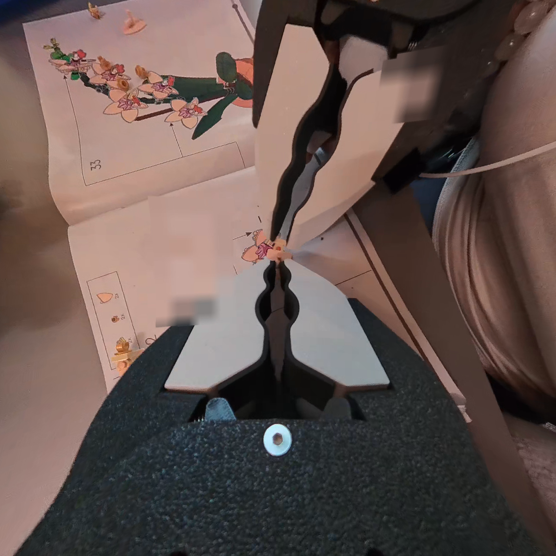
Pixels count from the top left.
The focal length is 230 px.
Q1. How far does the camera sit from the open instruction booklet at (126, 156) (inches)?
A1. 6.3 in

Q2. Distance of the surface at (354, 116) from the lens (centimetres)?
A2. 9.9 cm

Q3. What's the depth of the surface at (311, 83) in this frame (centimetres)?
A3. 10.0 cm

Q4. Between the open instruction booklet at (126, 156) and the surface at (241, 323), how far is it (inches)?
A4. 6.0 in

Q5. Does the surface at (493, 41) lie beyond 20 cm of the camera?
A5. no

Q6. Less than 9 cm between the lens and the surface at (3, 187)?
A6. no

